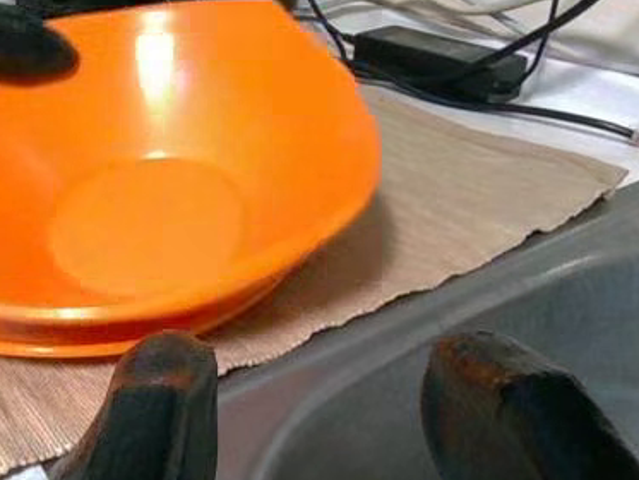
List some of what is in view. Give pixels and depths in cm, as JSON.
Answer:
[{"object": "bowl", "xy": [136, 155], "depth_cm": 34.8}]

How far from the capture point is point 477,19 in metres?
0.58

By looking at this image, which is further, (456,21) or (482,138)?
(456,21)

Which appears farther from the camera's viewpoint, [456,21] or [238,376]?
[456,21]

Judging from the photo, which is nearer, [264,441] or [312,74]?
[264,441]

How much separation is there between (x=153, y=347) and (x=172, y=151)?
10.73 inches

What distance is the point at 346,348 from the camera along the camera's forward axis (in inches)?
10.54

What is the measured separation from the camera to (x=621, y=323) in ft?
1.19

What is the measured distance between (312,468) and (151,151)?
18.3 centimetres

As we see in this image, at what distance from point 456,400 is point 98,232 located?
244mm

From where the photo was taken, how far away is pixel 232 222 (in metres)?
0.31

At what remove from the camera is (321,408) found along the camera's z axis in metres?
0.25

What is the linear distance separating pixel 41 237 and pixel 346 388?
0.493 feet

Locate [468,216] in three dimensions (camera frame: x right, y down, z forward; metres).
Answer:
(0.077, -0.011, 0.365)

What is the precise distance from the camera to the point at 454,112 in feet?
1.71

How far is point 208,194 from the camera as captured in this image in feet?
1.07

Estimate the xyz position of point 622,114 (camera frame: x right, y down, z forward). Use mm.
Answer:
(211, -87, 503)

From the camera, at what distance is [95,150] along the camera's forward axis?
342mm
